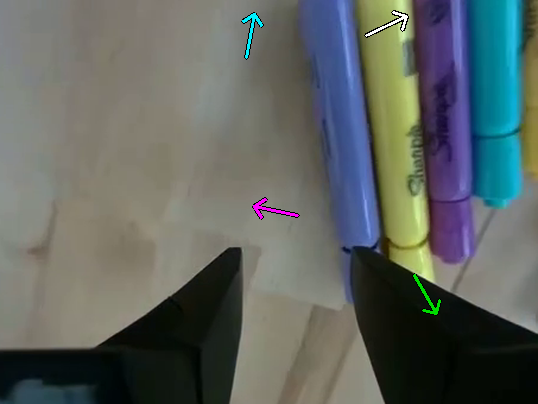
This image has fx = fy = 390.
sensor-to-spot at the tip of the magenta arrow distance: 16 centimetres
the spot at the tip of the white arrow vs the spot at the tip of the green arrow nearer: the spot at the tip of the green arrow
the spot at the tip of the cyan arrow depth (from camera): 14 centimetres
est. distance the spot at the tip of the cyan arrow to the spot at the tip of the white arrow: 5 centimetres
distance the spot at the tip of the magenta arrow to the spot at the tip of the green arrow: 10 centimetres
